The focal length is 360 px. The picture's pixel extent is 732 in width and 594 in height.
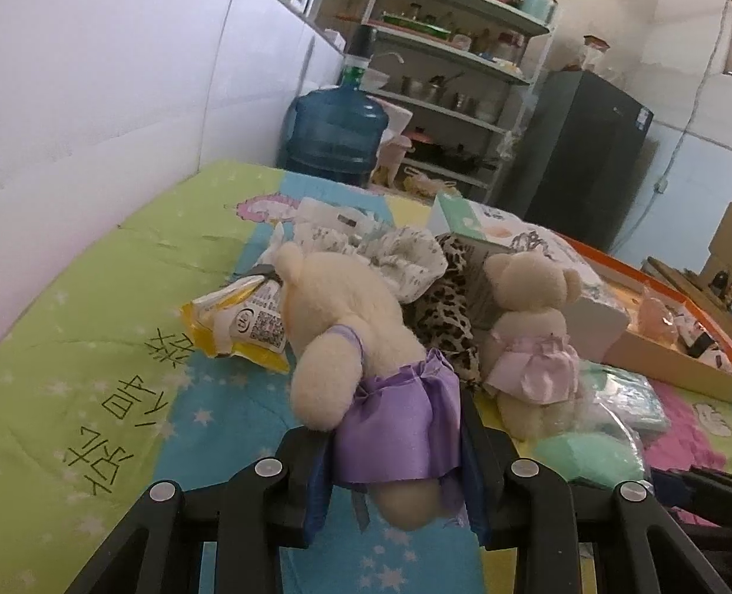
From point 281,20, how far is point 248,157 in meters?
0.281

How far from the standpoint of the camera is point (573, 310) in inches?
8.50

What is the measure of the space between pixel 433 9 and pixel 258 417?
2.419m

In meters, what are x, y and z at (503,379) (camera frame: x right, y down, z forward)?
(0.069, 0.042, 0.171)

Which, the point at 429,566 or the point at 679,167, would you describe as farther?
the point at 679,167

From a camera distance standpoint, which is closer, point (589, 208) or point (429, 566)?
point (429, 566)

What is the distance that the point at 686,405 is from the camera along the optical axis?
221mm

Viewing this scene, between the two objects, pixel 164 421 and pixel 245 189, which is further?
pixel 245 189

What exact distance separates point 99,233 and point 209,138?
0.253 meters

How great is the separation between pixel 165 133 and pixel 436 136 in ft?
6.909

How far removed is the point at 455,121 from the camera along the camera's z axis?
2.070 m

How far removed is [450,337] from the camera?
0.587ft

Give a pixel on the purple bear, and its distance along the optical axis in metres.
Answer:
(361, 349), 0.105 metres

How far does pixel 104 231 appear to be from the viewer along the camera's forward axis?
251mm

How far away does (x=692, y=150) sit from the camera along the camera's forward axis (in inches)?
51.65

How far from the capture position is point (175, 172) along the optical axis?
36.7 centimetres

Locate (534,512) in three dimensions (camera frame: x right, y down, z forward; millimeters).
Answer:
(33, 44, 58)

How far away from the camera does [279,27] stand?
52.4 cm
